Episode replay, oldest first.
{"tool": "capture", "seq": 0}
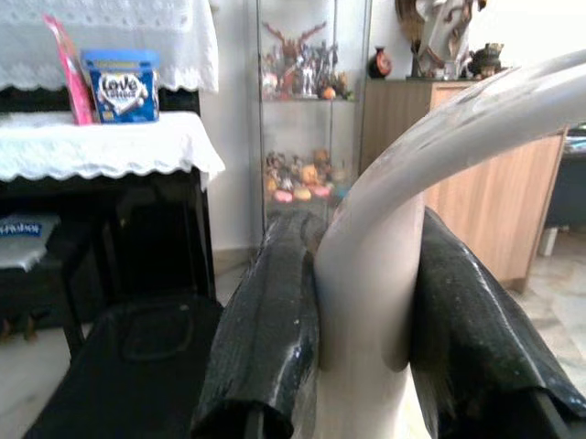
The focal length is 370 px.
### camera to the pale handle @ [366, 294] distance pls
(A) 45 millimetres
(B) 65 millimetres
B

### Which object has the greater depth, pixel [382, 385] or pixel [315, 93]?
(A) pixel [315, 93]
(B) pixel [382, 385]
A

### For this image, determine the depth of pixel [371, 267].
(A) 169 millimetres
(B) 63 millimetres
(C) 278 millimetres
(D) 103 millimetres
B

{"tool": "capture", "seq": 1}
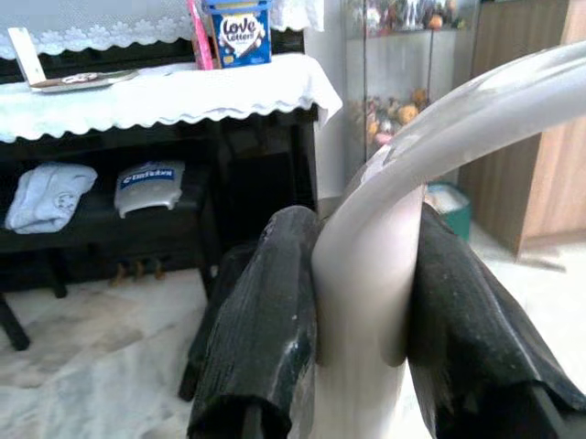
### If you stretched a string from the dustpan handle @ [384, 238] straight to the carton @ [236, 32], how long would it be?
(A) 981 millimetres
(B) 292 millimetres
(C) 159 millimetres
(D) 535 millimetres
A

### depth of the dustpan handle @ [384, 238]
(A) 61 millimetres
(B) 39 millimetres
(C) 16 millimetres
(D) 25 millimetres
A

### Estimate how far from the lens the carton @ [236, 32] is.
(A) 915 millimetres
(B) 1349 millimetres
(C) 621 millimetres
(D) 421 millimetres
A

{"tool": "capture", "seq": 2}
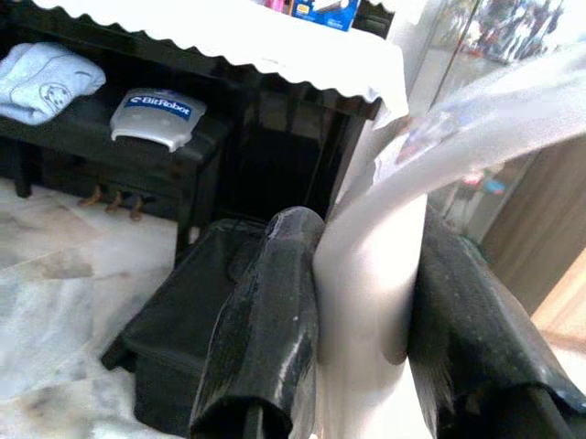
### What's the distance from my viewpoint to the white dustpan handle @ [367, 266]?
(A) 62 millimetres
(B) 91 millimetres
A

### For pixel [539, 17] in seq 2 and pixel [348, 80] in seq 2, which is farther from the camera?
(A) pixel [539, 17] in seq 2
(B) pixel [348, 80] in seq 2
A

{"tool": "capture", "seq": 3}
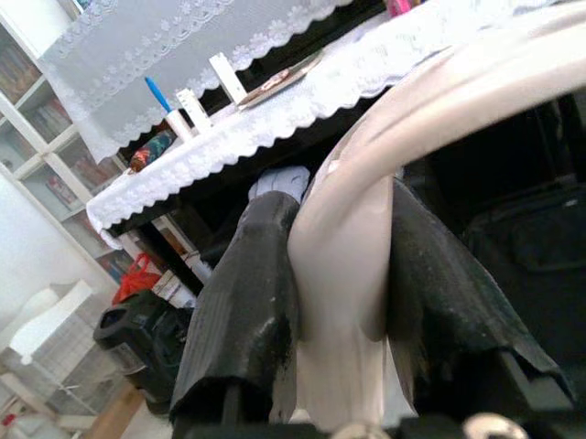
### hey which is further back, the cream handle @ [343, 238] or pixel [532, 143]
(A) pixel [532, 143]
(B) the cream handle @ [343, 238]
A

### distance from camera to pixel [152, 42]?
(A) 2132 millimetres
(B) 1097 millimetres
B

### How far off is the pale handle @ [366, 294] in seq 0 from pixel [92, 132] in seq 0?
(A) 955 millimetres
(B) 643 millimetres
A

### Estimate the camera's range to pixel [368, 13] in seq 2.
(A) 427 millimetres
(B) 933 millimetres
B

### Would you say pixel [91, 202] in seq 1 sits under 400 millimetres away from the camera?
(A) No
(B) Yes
A

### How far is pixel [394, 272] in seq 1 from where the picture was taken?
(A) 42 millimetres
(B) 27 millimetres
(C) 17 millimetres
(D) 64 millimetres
D

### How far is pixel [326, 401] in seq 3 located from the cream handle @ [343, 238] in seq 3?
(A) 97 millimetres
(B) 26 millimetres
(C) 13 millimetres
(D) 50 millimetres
D

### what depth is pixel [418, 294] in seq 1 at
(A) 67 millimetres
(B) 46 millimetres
A

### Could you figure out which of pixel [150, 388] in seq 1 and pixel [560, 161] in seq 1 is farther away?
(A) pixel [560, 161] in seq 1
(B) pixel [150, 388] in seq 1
A

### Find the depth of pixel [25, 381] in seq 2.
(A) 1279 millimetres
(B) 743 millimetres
B

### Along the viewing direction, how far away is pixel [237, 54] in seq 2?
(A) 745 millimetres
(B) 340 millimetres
A

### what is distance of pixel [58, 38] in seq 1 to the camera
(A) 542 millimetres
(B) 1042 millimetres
B

